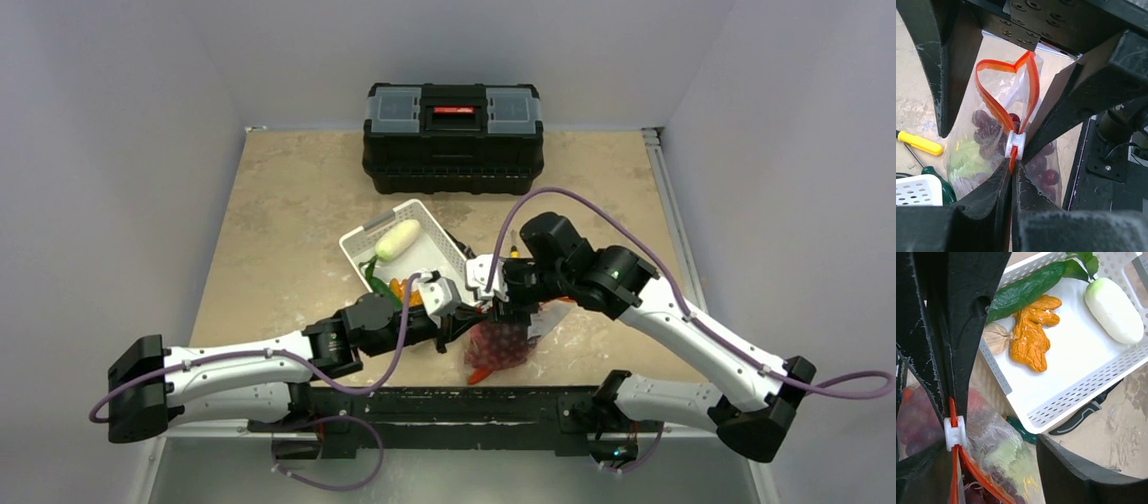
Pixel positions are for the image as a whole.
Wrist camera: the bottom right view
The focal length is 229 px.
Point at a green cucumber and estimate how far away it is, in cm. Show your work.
Position in the image: (1024, 288)
Edges: (1019, 280), (1031, 302)
Span in pixels = √((1031 − 1019)² + (302 − 280)²) = 25 px
Physical span ≈ 3.6 cm
Distance = focal length × physical span / span in pixels = 229 × 3.6 / 25 = 33.0 cm
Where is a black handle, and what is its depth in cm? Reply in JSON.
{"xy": [1082, 415], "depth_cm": 38.9}
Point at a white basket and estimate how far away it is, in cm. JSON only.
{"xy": [1087, 389], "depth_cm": 34.2}
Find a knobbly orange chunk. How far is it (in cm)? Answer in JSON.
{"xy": [1033, 333], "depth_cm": 36.6}
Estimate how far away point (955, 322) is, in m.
0.084
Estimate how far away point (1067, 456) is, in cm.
9.8
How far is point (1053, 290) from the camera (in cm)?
39.3
